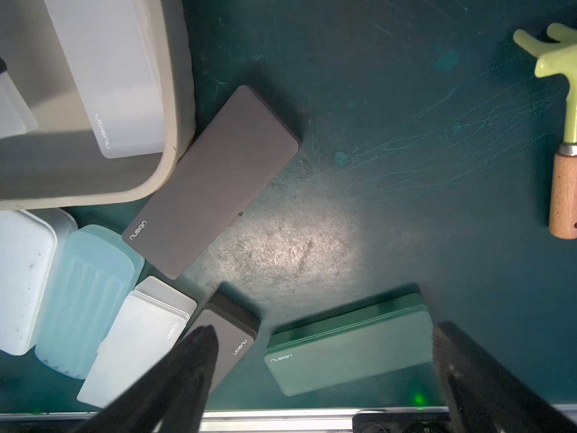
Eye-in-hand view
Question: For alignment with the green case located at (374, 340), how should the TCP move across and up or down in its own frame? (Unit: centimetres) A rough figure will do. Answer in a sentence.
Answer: In the tool frame, pointing the fingers straight at the green case located at (374, 340) calls for a shift of 6 centimetres to the right and 16 centimetres down.

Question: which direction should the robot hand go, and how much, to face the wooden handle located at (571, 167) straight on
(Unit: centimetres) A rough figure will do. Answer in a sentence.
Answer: Lining up the fingers on the wooden handle located at (571, 167) means moving them 21 centimetres to the right and 2 centimetres up.

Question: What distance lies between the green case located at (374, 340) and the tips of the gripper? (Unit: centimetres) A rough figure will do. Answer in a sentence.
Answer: The distance separating the green case located at (374, 340) from the fingertips is 21 centimetres.

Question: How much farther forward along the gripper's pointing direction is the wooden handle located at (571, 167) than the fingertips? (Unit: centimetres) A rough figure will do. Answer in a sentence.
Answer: The axial distance from the jaws to the wooden handle located at (571, 167) is 14 centimetres.

